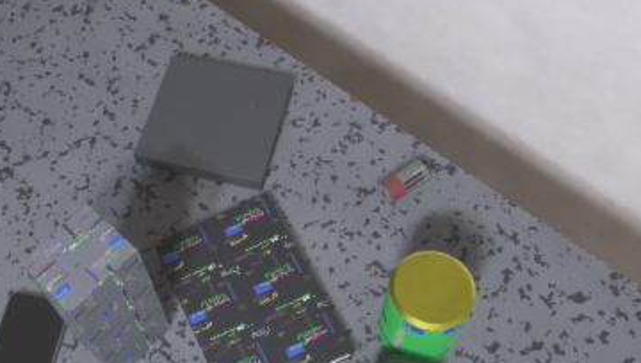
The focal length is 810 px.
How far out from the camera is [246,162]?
877 millimetres

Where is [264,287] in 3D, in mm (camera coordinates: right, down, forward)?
(-57, 107, 814)

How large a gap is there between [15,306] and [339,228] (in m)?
0.349

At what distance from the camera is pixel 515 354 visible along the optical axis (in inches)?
31.77

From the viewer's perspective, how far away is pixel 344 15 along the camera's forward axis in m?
1.245

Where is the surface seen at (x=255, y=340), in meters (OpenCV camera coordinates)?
(-0.064, 0.156, 0.786)

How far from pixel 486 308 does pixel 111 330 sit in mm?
372

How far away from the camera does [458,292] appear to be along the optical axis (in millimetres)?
718

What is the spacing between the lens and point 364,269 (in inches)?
33.27

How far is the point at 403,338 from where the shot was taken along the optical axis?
2.449 ft

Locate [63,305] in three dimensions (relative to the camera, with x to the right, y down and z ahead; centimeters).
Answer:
(-20.0, 9.7, 61.0)

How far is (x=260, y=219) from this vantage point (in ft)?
2.792

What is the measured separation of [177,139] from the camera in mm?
890

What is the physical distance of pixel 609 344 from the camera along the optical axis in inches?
32.12
